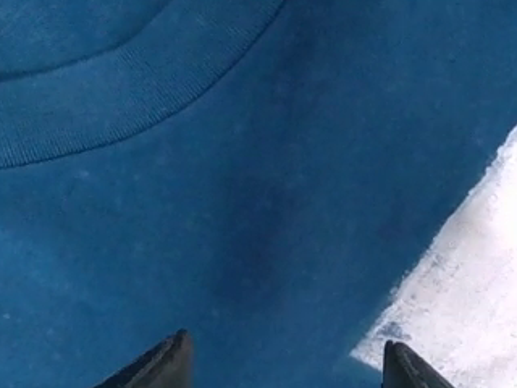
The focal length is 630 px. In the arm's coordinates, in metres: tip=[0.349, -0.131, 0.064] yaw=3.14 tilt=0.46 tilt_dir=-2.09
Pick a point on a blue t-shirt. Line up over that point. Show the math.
Blue t-shirt: pixel (107, 118)
Where the gripper would land: (254, 258)
Gap right in the image ≈ -0.037 m
Gap up in the image ≈ 0.045 m
Image right, in the arm's axes = (cos(yaw), sin(yaw)) = (cos(3.14), sin(3.14)) = (-1.000, 0.002)
Image up, in the arm's axes = (-sin(yaw), cos(yaw)) = (-0.002, -1.000)
Move = gap right * image right + gap up * image up = -0.037 * (-1.000, 0.002) + 0.045 * (-0.002, -1.000) = (0.037, -0.045) m
New position = tip + move = (0.349, -0.131) + (0.037, -0.045) = (0.386, -0.176) m
Length of the move = sqrt(0.037^2 + (-0.045)^2) = 0.058 m
Lined up before the move (within 0.02 m)? 0.058 >= 0.02, so no
